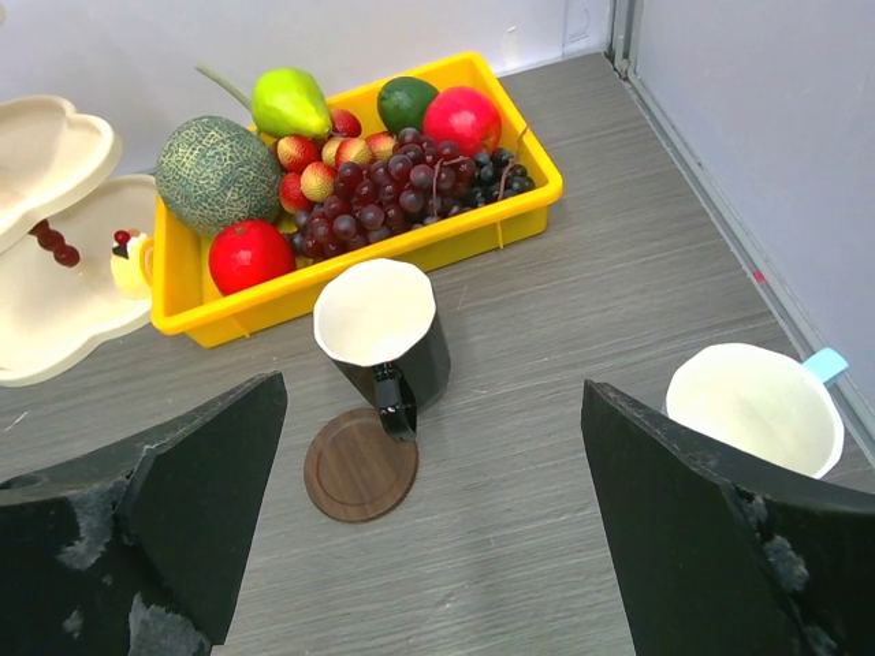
### How wide is the black mug near (x=378, y=328) where the fingers would close on it? Round it. Write numbers in words.
seven centimetres

### From the image, estimate how long the black mug near (x=378, y=328) really is. Round it. Write numbers in words.
eleven centimetres

### Camera-to-wooden coaster near (x=360, y=472) range? Round it. Write numbers in words.
forty centimetres

